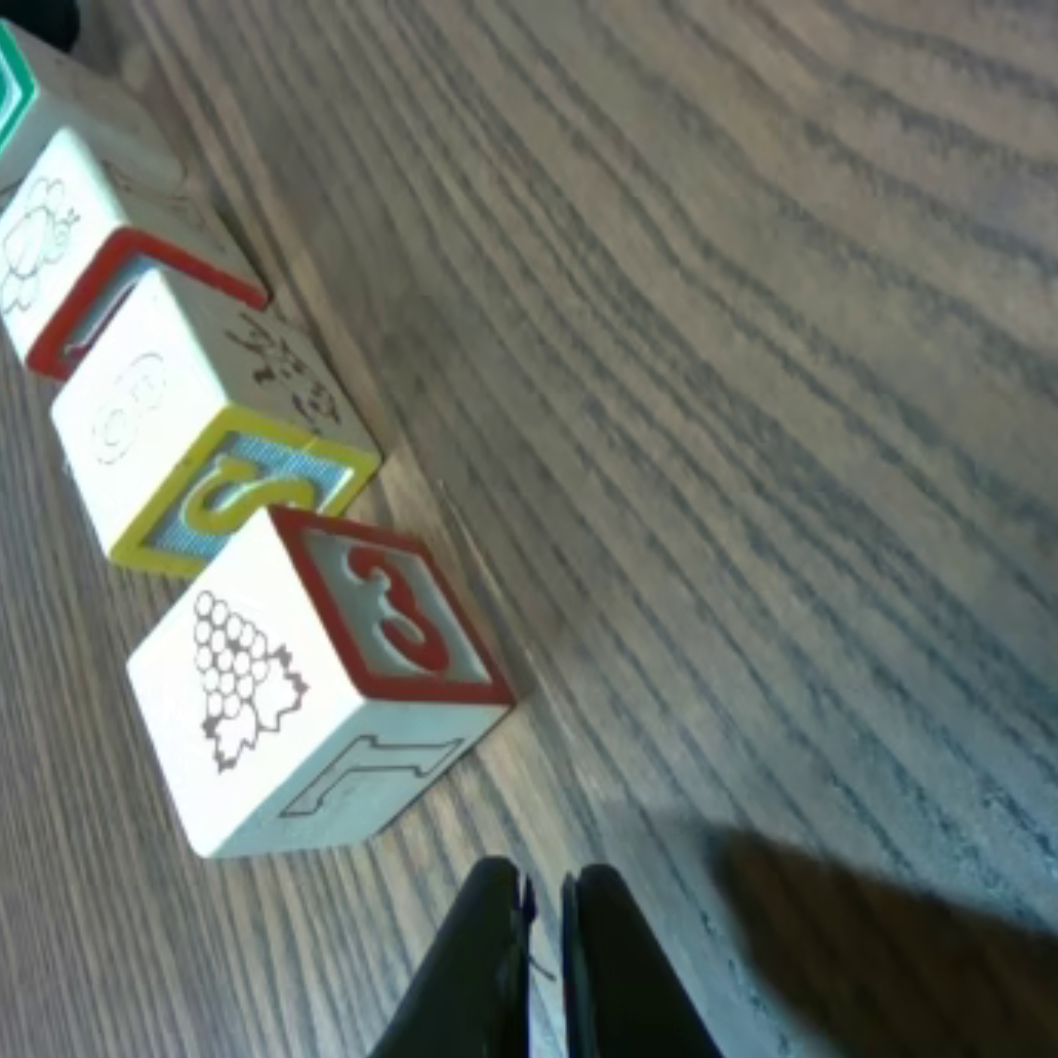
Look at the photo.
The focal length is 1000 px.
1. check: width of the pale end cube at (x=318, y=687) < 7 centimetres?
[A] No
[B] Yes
B
